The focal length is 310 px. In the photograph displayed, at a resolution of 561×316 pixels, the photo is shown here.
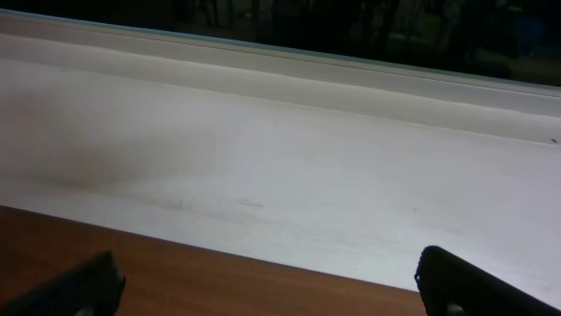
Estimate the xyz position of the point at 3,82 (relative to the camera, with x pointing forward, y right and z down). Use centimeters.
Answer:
(37.0, -34.0, -9.3)

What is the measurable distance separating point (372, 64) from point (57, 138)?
426 mm

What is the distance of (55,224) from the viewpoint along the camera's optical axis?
0.59 m

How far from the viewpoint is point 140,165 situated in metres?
0.44

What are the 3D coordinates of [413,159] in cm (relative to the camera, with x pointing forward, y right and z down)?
(34.0, 14.3, 0.1)

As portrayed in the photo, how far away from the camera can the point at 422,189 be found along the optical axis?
1.219 ft

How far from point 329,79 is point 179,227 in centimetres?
38.9

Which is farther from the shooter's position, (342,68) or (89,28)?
(89,28)

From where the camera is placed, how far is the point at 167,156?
413 mm

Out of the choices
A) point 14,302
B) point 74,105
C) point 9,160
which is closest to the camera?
point 14,302

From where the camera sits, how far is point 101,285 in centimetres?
8.3

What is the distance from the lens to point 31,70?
350mm

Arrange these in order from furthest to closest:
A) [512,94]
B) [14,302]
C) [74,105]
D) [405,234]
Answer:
[405,234]
[74,105]
[512,94]
[14,302]

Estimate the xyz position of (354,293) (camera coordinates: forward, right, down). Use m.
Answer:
(0.548, 0.129, 0.235)

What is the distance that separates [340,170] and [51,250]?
54.8cm

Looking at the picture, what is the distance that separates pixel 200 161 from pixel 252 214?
0.400 ft

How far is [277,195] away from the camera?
429 millimetres

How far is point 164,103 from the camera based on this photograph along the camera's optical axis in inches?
13.73

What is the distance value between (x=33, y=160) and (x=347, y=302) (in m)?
0.56

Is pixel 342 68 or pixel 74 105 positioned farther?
pixel 74 105

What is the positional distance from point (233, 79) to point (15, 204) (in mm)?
583

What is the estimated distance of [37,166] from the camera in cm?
48.8
